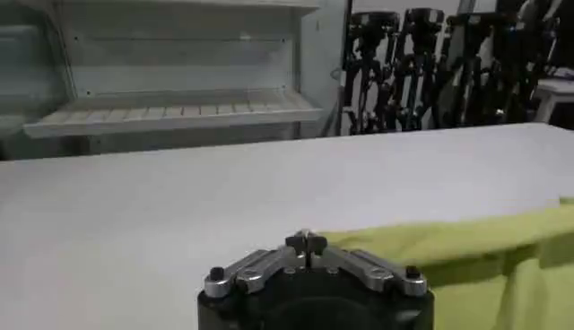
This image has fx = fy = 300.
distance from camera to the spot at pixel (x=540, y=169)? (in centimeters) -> That's 48.9 cm.
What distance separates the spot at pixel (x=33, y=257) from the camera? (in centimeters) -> Maybe 28.1 cm.
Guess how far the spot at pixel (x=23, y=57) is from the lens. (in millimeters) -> The depth is 986 mm.
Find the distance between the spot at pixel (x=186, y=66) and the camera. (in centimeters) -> About 120.8 cm from the camera.
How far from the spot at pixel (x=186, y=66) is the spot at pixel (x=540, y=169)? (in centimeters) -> Around 118.1 cm, point to point.
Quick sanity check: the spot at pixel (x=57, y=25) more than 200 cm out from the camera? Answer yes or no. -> no
